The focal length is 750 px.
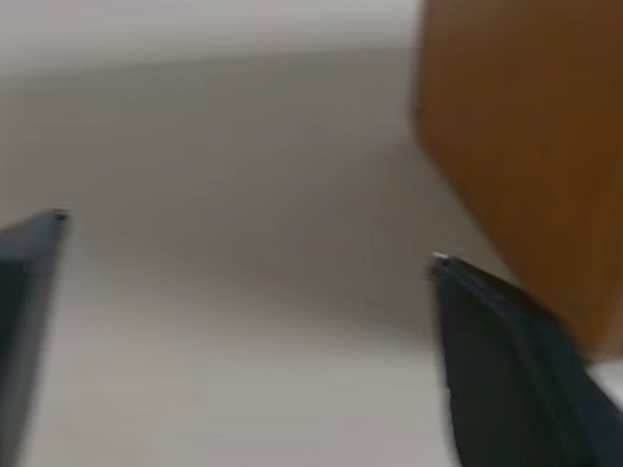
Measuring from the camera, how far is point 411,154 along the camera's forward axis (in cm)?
30.1

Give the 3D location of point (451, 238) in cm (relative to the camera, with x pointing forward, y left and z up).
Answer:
(25.7, -4.5, -0.1)

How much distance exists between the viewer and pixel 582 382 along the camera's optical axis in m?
0.082

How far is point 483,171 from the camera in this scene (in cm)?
25.7

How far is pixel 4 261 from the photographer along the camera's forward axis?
0.083 metres

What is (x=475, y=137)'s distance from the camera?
25.9cm

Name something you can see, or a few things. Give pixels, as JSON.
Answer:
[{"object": "cabinet", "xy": [585, 29]}, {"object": "table", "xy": [166, 67]}]

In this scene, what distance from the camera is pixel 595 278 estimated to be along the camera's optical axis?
0.682 ft

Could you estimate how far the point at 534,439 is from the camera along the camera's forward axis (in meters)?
0.080

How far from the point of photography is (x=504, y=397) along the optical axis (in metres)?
0.087
